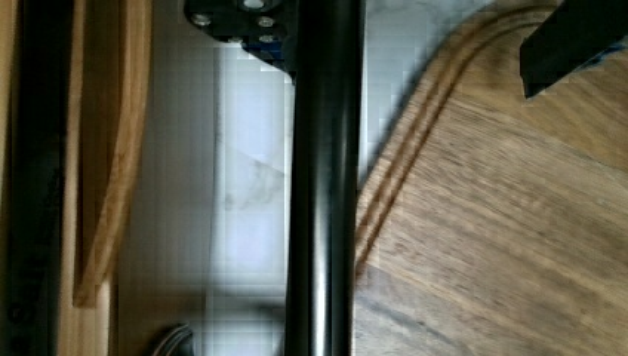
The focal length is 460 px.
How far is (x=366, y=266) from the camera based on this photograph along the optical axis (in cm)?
20.4

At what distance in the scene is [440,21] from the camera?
8.33 inches

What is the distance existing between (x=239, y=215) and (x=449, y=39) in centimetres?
12.4

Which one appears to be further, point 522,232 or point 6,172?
point 522,232

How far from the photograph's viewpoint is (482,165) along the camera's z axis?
0.20 meters

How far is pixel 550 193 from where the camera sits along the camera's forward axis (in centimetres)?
20.4

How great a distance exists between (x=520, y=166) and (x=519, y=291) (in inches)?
2.17

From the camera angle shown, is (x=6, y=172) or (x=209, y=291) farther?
(x=209, y=291)

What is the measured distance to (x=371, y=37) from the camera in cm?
21.3

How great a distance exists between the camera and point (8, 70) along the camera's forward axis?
95mm

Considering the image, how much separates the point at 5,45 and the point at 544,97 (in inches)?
7.81

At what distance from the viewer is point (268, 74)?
0.701 ft

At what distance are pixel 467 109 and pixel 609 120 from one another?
0.209 ft

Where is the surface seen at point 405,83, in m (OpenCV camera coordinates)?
(0.039, -0.042, 0.213)

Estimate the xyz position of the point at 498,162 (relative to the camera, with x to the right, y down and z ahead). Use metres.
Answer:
(0.079, -0.005, 0.204)

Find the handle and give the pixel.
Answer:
(322, 184)

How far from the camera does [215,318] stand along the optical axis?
0.21 meters
